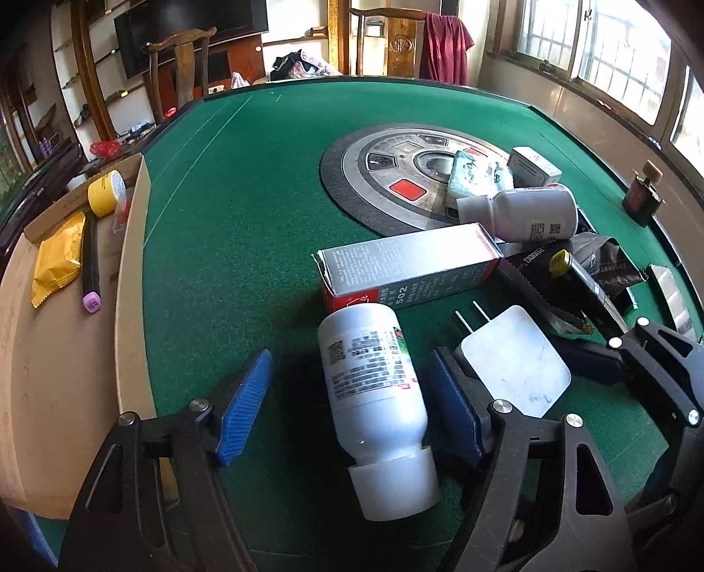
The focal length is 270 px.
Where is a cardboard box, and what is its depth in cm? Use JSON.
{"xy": [401, 271], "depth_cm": 11.8}
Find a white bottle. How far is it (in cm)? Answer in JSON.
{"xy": [379, 418], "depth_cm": 7.8}
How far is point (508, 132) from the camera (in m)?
0.311
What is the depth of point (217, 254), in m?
0.163
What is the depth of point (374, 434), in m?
0.076
